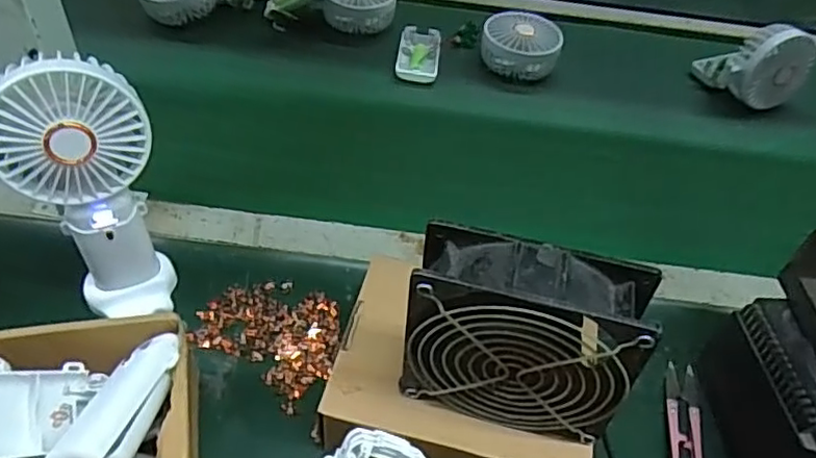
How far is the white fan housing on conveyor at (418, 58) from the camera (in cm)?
72.8
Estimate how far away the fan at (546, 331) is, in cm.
34.8
